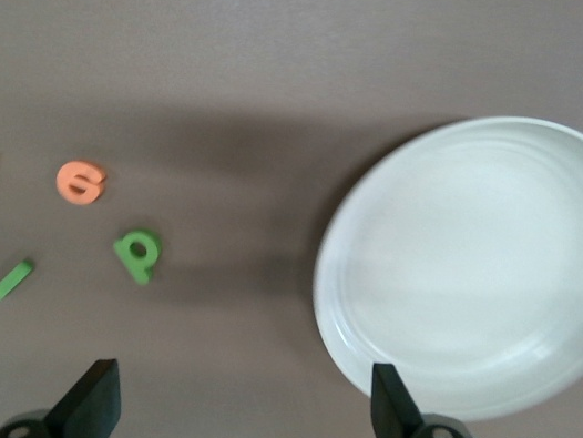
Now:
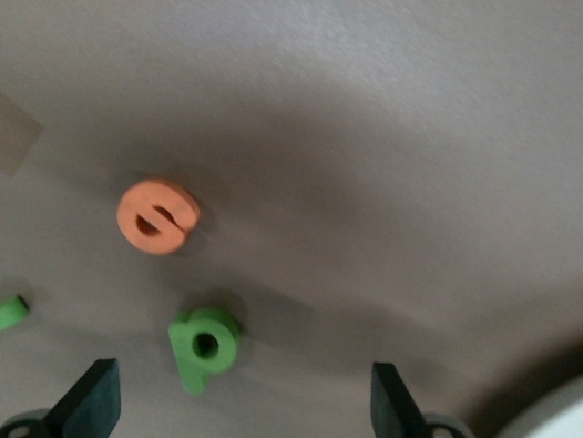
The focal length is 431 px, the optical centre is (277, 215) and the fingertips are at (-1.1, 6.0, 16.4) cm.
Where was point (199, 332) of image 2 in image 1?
[131, 243]
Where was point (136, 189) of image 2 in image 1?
[62, 169]
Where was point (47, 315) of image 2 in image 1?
[45, 264]
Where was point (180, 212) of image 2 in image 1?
[91, 175]
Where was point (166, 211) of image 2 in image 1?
[83, 176]
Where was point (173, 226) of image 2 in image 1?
[90, 184]
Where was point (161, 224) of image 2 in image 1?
[83, 185]
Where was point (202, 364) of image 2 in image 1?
[140, 262]
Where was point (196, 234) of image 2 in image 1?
[108, 185]
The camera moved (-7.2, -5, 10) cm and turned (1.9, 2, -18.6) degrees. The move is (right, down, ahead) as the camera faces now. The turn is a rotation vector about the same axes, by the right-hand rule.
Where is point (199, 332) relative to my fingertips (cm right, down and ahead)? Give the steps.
In image 1: (131, 243)
Lens distortion: small
Without the rotation = (131, 243) rotated by (-1.9, -2, 18.6) degrees = (110, 206)
Parallax in y = 206 − 332 = -126 px
Pixels from centre = 206 − 215 = -9 px
Depth = (focal length × move down − pixels from centre × move ahead) ÷ parallax = (431 × (-5) − (-9) × 10) ÷ (-126) = (-2155 − (-90)) ÷ (-126) = -2065 ÷ (-126) = 16.4 cm
Right of the camera = (x − centre x) × depth ÷ focal length = (199 − 277) × 16.4 ÷ 431 = -3.0 cm
Down from the camera = (y − centre y) × depth ÷ focal length = (332 − 215) × 16.4 ÷ 431 = 4.5 cm
From the fingertips = (right, down, depth) − fingertips = (-3.0, 4.5, 16.4) − (-1.1, 6.0, 16.4) = (-1.9, -1.5, 0.0) cm
Between the fingers? maybe
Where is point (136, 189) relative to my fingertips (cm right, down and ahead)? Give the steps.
In image 1: (62, 169)
Lens distortion: small
Without the rotation = (62, 169) rotated by (-1.9, -2, 18.6) degrees = (69, 113)
Parallax in y = 113 − 189 = -76 px
Pixels from centre = 113 − 215 = -102 px
Depth = (focal length × move down − pixels from centre × move ahead) ÷ parallax = (431 × (-5) − (-102) × 10) ÷ (-76) = (-2155 − (-1020)) ÷ (-76) = -1135 ÷ (-76) = 14.9 cm
Right of the camera = (x − centre x) × depth ÷ focal length = (136 − 277) × 14.9 ÷ 431 = -4.9 cm
Down from the camera = (y − centre y) × depth ÷ focal length = (189 − 215) × 14.9 ÷ 431 = -0.9 cm
From the fingertips = (right, down, depth) − fingertips = (-4.9, -0.9, 14.9) − (-1.1, 6.0, 16.4) = (-3.8, -6.9, -1.5) cm
Between the fingers? no
